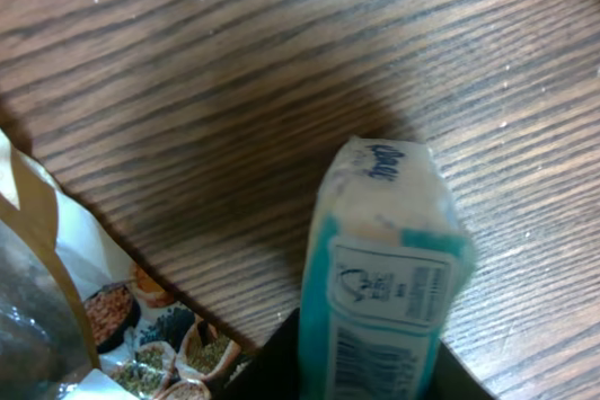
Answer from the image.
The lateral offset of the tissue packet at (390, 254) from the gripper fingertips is 0.6 cm to the right.
